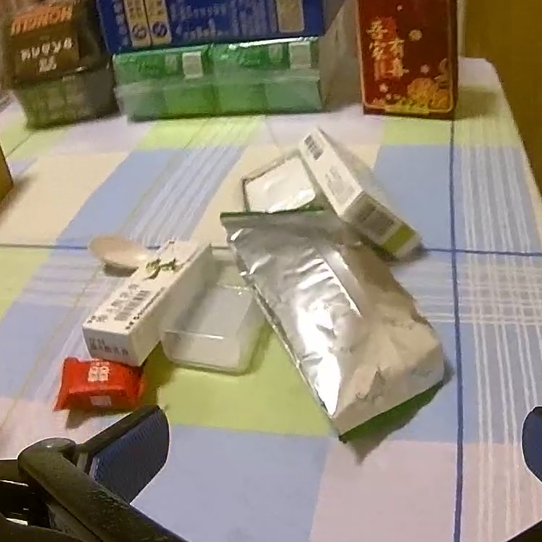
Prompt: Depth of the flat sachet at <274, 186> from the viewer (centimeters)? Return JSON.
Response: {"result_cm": 44.5}

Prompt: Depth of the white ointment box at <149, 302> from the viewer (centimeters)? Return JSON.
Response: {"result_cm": 34.0}

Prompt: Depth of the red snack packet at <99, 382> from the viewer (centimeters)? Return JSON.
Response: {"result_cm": 31.1}

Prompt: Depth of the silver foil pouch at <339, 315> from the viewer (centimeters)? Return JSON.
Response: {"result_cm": 30.7}

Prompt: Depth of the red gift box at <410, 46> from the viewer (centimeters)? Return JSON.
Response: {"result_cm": 53.4}

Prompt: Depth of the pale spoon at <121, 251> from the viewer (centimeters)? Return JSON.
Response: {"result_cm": 44.0}

